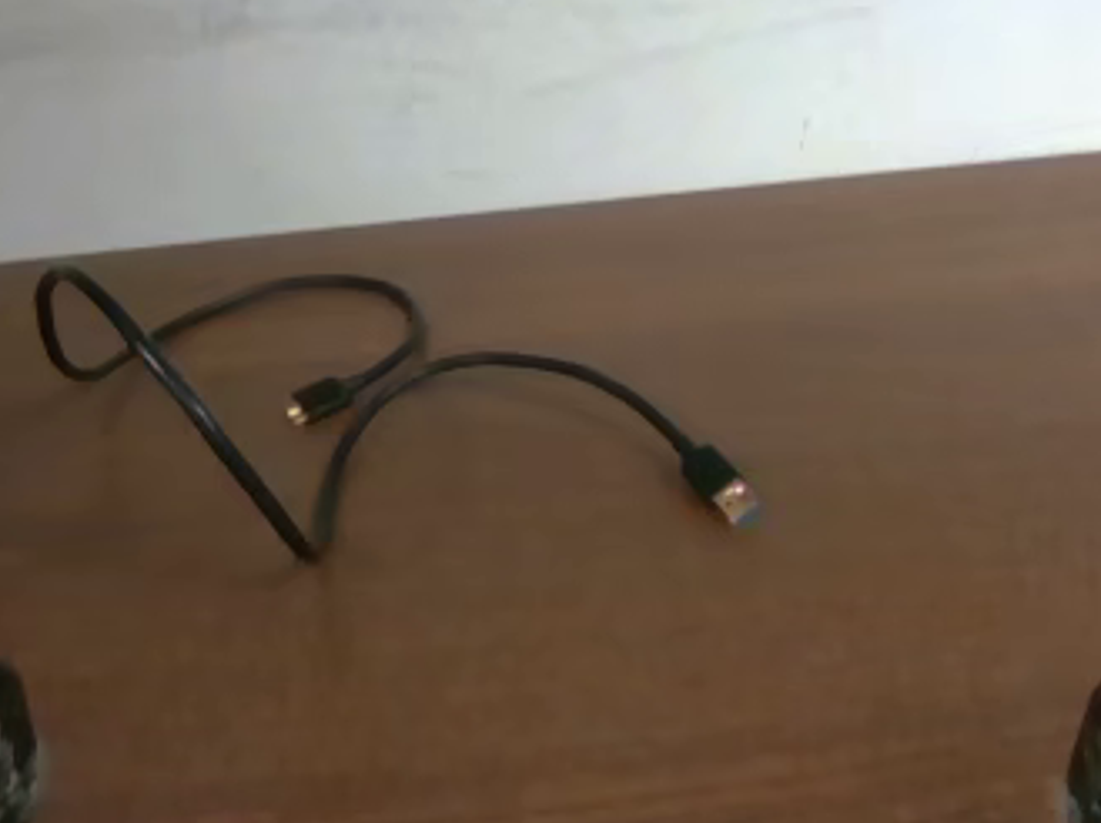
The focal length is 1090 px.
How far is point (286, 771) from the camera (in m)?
0.304
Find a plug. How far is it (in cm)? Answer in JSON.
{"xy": [711, 473], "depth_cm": 38.5}
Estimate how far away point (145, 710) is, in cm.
32.7
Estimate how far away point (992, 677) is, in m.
0.308
